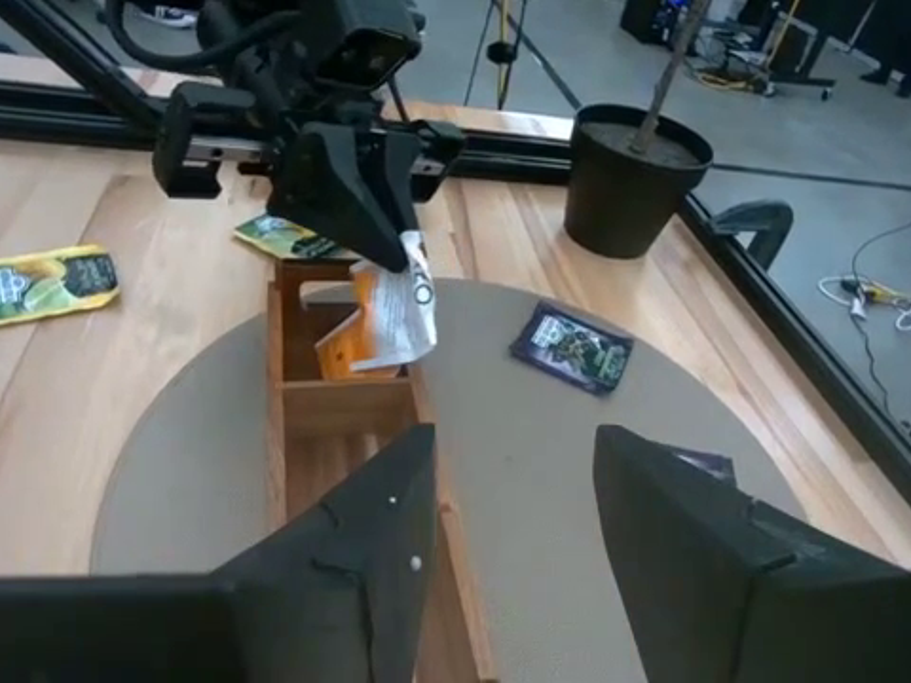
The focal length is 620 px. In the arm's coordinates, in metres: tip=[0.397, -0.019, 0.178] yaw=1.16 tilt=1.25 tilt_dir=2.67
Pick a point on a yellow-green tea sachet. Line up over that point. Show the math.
Yellow-green tea sachet: pixel (50, 283)
Spot straight below the gripper: below the picture
Offset right in the picture ≈ -0.246 m
Offset up in the picture ≈ 0.249 m
Picture right, in the arm's axes = (cos(yaw), sin(yaw)) = (cos(1.16), sin(1.16)) = (0.399, 0.917)
Picture up, in the arm's axes = (-sin(yaw), cos(yaw)) = (-0.917, 0.399)
Move = offset right × picture right + offset up × picture up = -0.246 × (0.399, 0.917) + 0.249 × (-0.917, 0.399) = (-0.326, -0.126) m
Target = tip + move = (0.397, -0.019) + (-0.326, -0.126) = (0.071, -0.145) m
Length of the move = √((-0.326)² + (-0.126)²) = 0.350 m
Already lined up (within 0.02 m)? 0.350 ≥ 0.02, so no
